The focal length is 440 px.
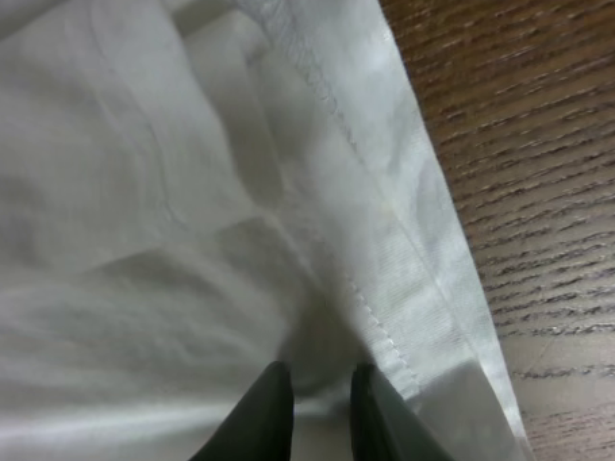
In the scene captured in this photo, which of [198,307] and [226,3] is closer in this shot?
[226,3]

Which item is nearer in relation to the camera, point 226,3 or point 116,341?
point 226,3

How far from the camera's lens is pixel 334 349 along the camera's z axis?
0.313 ft

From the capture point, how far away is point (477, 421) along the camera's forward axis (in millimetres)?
99

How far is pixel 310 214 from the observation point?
0.280 ft

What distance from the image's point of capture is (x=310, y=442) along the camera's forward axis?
105 millimetres

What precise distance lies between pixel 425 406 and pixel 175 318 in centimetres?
5.9

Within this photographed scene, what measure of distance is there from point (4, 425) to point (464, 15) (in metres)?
0.143

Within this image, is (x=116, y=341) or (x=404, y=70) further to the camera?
(x=116, y=341)

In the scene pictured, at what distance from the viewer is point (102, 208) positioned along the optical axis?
3.58 inches

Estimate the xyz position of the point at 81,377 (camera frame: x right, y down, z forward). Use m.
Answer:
(-0.054, 0.035, 0.106)

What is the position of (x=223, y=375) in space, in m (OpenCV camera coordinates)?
(-0.019, 0.033, 0.101)

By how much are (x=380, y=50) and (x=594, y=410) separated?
0.090 m

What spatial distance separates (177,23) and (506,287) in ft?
0.266

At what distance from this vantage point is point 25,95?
0.086 metres

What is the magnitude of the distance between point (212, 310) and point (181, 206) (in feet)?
0.079

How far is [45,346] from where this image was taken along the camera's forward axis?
10.3cm

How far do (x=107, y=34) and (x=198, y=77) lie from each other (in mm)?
18

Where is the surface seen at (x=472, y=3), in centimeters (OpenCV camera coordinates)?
(2.8, -3.9, 7.3)

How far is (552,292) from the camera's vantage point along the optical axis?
88 mm

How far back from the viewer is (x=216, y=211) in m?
0.087
